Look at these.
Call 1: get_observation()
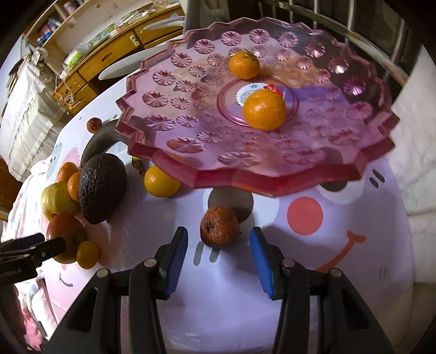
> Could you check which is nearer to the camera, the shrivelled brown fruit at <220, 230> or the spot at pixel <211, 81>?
shrivelled brown fruit at <220, 230>
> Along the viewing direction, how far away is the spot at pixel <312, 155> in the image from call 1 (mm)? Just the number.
85
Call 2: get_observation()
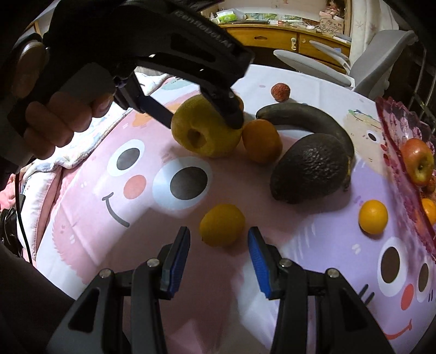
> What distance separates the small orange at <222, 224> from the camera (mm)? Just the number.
118
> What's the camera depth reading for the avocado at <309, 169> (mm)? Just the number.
110
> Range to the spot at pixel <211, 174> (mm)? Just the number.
173
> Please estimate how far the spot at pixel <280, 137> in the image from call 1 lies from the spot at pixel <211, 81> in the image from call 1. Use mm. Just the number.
129
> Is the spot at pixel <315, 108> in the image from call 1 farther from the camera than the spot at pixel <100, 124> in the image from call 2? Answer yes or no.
No
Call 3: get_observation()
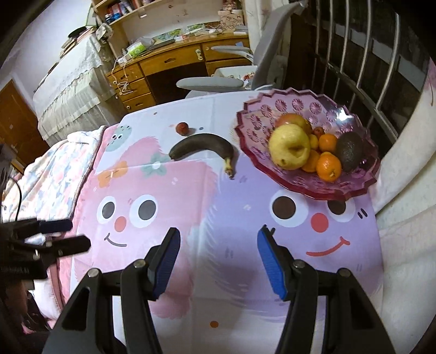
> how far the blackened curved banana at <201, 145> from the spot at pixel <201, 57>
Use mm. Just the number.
995
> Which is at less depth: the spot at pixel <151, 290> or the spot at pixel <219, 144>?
spot at pixel <151, 290>
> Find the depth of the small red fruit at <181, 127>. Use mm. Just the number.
354
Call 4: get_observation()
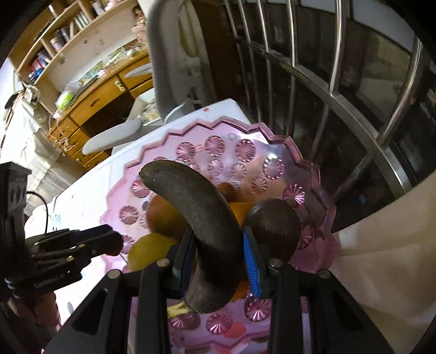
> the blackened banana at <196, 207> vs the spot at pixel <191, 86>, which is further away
spot at pixel <191, 86>
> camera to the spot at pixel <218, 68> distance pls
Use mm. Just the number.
623
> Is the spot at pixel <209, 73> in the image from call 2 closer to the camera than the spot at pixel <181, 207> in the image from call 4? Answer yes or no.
Yes
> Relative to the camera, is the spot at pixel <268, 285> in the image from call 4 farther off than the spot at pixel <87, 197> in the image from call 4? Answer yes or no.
No
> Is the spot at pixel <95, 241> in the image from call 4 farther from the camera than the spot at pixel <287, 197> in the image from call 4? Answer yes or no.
No
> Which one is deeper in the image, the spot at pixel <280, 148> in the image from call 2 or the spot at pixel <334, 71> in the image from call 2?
spot at pixel <334, 71> in the image from call 2
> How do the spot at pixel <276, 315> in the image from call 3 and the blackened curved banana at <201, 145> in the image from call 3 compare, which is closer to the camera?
spot at pixel <276, 315> in the image from call 3
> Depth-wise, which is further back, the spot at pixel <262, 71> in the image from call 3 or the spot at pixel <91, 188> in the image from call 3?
spot at pixel <262, 71> in the image from call 3
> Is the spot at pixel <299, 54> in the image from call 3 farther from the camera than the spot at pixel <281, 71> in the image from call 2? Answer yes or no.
Yes
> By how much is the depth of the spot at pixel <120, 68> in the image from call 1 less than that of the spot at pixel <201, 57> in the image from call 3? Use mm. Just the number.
586
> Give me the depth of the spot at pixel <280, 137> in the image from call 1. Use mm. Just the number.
135
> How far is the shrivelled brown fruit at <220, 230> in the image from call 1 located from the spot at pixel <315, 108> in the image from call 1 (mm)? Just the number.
156
